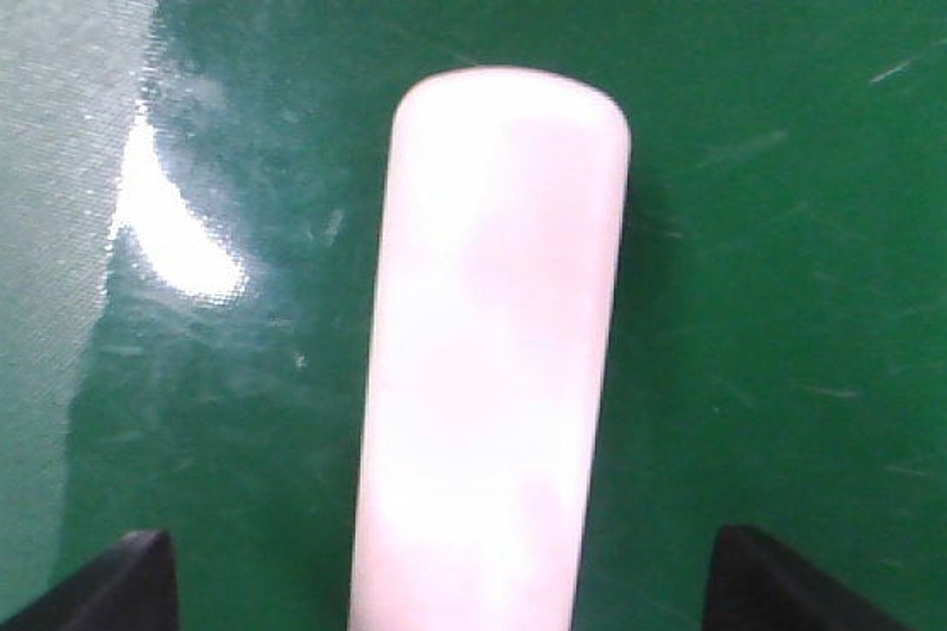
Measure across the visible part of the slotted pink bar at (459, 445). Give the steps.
True span ≈ 3.9 cm
Edges: (365, 435), (590, 459)
Span in pixels = √((590 - 365)² + (459 - 435)²) = 226 px
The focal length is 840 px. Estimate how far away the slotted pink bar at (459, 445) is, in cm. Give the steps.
Depth = focal length · true span / span in pixels = 840 · 3.9 / 226 = 14.5 cm
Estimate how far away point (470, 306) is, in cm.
13.7
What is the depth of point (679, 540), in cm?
20.3
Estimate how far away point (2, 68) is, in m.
0.183
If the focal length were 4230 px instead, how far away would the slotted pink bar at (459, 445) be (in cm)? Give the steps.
Depth = focal length · true span / span in pixels = 4230 · 3.9 / 226 = 73.0 cm
